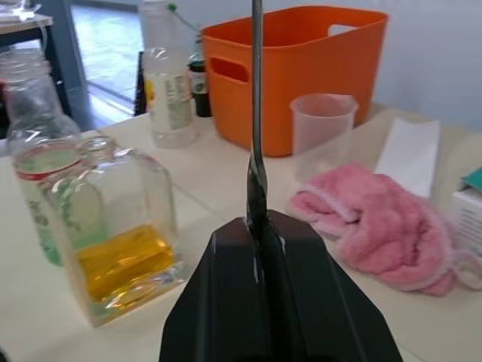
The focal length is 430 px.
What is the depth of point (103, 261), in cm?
32.9
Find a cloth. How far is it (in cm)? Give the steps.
Pixel: (392, 235)
Opposite edges: (307, 183), (476, 289)
Size in pixels = √((476 − 307)² + (289 − 183)²) = 199 px
Physical size ≈ 17.7 cm
Distance = focal length × physical size ÷ size in pixels = 430 × 17.7 ÷ 199 = 38.2 cm
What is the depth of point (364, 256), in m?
0.360
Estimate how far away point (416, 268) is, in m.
0.341
